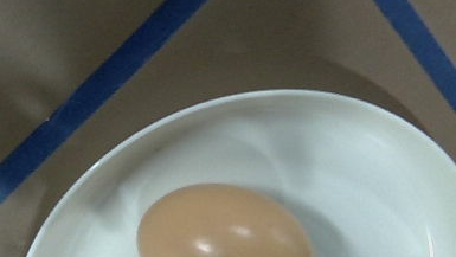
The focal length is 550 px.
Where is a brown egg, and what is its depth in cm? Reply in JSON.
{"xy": [222, 246], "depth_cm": 18.7}
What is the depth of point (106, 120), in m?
0.192
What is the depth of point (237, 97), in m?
0.184
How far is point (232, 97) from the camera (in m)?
0.183
